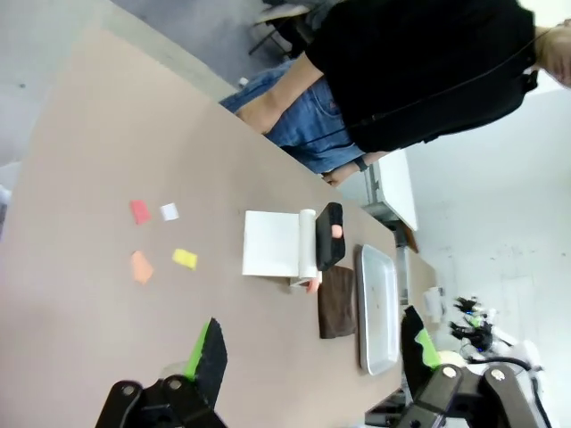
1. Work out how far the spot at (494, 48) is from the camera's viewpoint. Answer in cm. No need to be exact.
The spot at (494, 48) appears at a camera distance of 50 centimetres.
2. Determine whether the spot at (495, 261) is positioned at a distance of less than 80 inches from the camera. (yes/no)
No.
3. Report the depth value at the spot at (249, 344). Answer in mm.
The z-distance from the camera to the spot at (249, 344) is 459 millimetres.
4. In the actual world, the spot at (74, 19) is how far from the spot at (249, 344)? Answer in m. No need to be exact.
From the spot at (74, 19) to the spot at (249, 344) it is 1.55 metres.
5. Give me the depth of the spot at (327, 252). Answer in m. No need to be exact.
The distance between the lens and the spot at (327, 252) is 0.45 metres.
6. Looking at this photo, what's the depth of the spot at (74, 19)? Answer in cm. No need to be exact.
The z-distance from the camera to the spot at (74, 19) is 105 centimetres.
